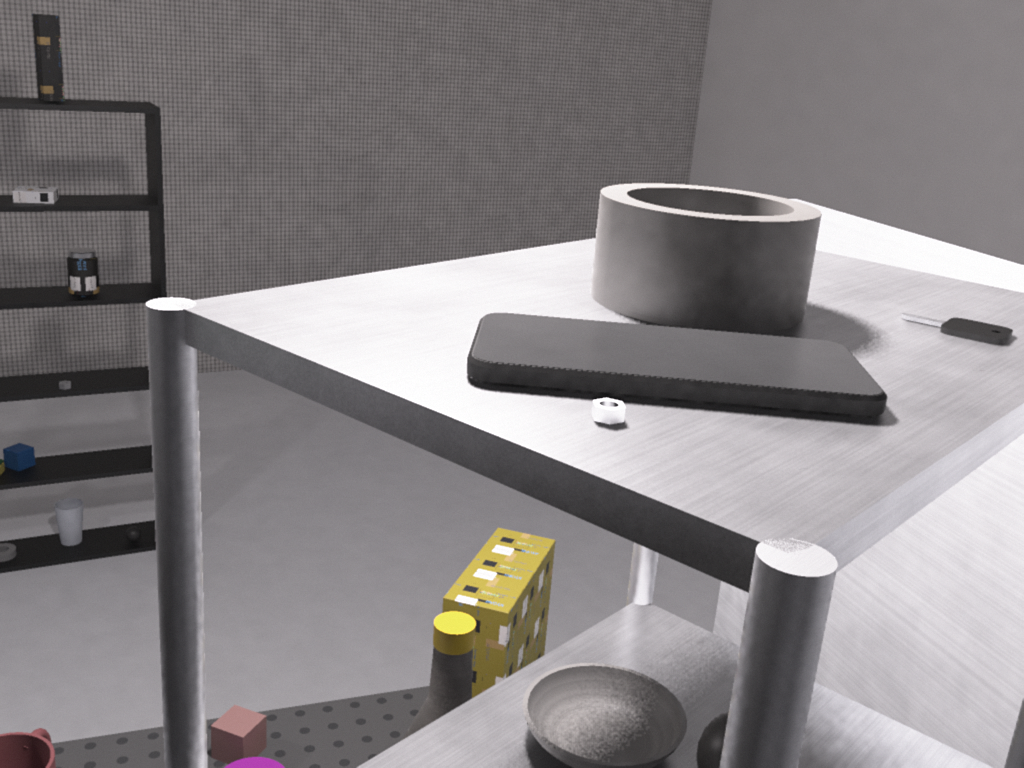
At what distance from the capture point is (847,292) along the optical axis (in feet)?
1.76

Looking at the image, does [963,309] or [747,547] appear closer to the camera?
[747,547]

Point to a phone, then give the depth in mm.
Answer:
[672,365], 365 mm

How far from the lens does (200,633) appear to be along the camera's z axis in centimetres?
46.9

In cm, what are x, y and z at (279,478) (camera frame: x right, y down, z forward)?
(-73.1, 29.7, 327.1)

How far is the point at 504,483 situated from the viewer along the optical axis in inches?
12.38

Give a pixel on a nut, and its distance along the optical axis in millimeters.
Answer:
(608, 411), 327 millimeters

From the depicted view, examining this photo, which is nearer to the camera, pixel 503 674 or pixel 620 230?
pixel 620 230

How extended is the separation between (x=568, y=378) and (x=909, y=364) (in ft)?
0.51

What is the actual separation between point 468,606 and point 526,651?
0.12 meters

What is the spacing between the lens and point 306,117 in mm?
4019

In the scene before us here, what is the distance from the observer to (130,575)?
2655 mm

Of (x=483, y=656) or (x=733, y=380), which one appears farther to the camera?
(x=483, y=656)

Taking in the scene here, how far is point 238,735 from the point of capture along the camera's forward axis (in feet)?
3.32

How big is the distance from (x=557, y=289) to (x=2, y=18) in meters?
3.62

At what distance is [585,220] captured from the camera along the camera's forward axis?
15.558 ft

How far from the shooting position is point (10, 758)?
3.030 ft

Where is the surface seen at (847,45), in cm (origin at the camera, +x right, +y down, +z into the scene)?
(128.7, -129.8, 399.1)

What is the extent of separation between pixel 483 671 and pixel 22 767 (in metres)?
0.42
